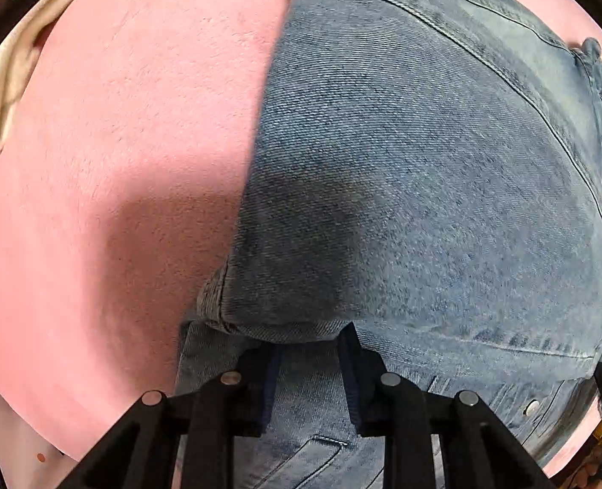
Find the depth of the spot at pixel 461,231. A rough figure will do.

109 millimeters

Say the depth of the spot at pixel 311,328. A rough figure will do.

109 millimeters

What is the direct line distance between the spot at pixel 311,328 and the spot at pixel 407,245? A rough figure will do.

55 millimeters

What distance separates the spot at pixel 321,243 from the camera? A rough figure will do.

105 millimeters

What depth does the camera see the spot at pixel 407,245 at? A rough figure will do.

107 millimeters

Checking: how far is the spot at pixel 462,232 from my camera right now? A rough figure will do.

109 millimeters

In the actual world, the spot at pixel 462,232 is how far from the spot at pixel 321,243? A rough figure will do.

69 millimeters

